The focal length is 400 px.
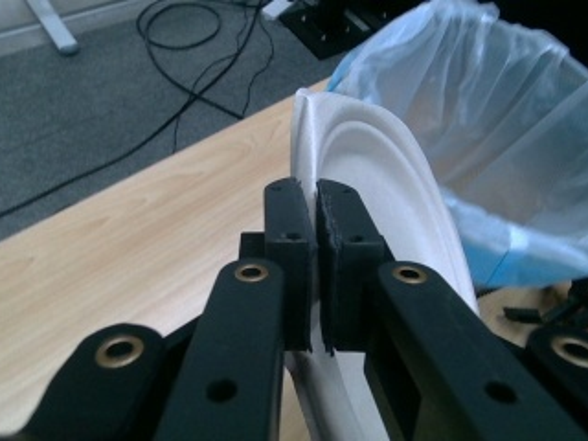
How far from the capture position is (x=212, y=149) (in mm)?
566

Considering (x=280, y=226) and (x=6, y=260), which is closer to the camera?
(x=280, y=226)

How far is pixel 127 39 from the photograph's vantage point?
1.515m

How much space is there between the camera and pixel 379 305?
75 millimetres

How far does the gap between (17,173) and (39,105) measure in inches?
10.91

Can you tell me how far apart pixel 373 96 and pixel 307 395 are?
0.790 ft

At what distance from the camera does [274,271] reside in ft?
0.258

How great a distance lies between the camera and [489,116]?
39.9 cm

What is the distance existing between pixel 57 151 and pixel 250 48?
0.839 meters

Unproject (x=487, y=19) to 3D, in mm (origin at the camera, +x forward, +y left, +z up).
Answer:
(350, -168, 175)

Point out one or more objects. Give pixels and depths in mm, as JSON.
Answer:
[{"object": "plate", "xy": [388, 184], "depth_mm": 196}]

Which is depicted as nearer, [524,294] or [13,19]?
[524,294]

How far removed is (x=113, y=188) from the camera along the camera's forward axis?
508mm

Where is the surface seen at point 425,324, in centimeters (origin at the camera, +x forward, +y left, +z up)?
(6.4, -2.1, -1.6)

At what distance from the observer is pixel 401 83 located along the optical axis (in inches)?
14.64

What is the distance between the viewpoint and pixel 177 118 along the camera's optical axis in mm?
1374

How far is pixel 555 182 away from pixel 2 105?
1.532 meters

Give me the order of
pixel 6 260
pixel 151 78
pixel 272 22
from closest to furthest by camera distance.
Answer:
pixel 6 260
pixel 151 78
pixel 272 22
